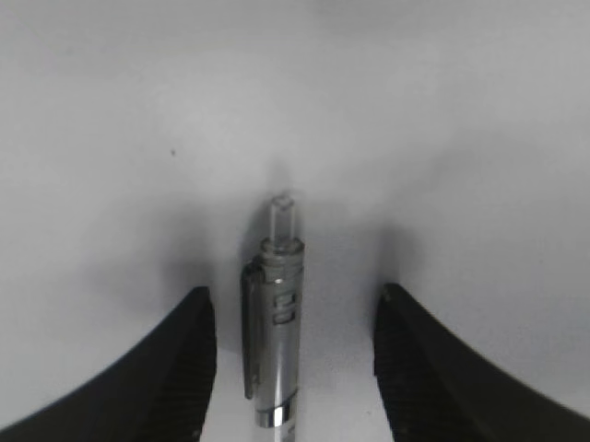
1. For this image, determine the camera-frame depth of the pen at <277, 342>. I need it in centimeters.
11.5 centimeters
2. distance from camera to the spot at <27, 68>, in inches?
4.1 inches
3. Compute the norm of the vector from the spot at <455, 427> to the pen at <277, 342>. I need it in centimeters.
5.5 centimeters
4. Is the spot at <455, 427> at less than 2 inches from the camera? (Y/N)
N
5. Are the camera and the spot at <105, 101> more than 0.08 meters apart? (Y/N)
Y
